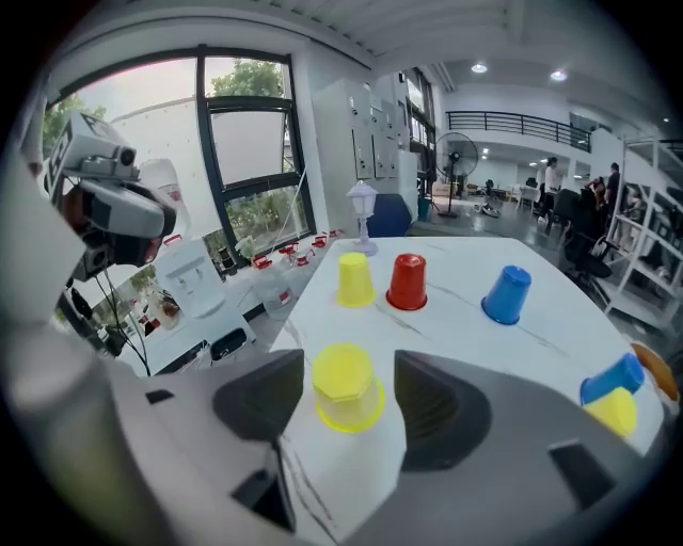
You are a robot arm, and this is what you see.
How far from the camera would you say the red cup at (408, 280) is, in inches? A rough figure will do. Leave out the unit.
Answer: 9
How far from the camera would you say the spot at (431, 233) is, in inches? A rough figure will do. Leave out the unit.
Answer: 80
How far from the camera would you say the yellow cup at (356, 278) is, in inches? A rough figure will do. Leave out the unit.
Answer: 10
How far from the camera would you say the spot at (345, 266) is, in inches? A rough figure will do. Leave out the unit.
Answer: 10
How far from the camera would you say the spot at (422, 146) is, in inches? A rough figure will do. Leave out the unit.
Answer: 101
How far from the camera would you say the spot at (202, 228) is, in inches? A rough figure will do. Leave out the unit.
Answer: 42
